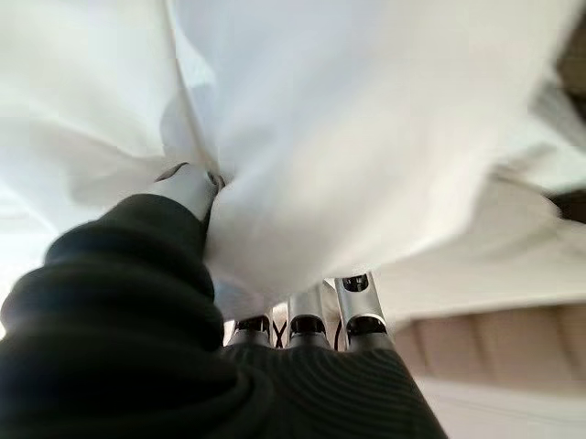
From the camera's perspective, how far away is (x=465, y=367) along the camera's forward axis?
79.9 cm

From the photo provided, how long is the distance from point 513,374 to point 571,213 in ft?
1.419

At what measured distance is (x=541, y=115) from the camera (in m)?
0.451

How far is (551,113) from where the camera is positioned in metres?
0.468

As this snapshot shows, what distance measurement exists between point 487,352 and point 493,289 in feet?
0.821

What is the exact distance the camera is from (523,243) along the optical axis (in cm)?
56.4

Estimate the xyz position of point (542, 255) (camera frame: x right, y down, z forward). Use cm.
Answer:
(52.2, 10.1, 56.8)

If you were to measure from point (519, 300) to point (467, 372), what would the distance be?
0.333 m

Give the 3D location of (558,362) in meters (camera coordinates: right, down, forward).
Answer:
(0.611, 0.340, 0.623)

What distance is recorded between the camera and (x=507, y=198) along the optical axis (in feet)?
1.768

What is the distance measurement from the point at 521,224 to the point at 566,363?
13.33 inches

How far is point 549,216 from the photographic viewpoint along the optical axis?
0.543 meters

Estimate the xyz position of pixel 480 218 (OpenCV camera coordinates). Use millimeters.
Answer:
(397, 28, 560)

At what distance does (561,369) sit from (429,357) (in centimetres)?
32.1

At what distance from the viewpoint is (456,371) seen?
2.703 feet

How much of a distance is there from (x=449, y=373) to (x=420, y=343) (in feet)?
0.316

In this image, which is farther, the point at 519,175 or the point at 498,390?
the point at 498,390

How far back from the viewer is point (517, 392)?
0.702 meters

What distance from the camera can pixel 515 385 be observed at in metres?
0.703
